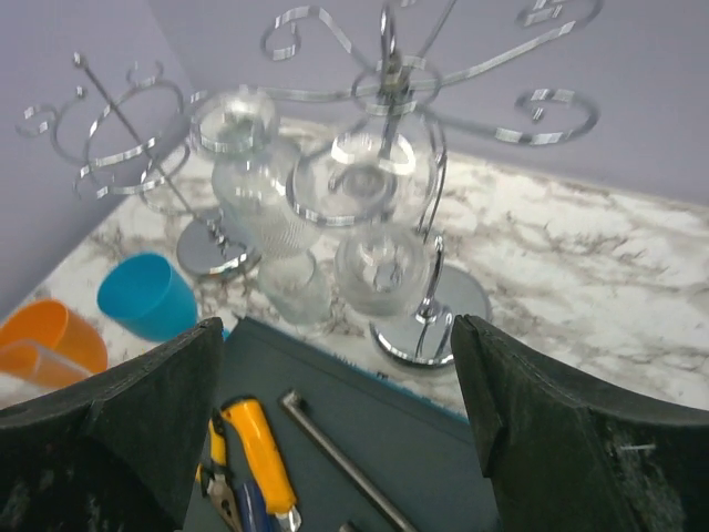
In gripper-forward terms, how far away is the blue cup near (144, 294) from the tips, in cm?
21 centimeters
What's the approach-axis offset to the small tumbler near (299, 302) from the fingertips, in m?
0.20 meters
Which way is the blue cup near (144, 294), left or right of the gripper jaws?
left
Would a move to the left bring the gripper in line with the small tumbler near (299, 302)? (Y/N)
Y
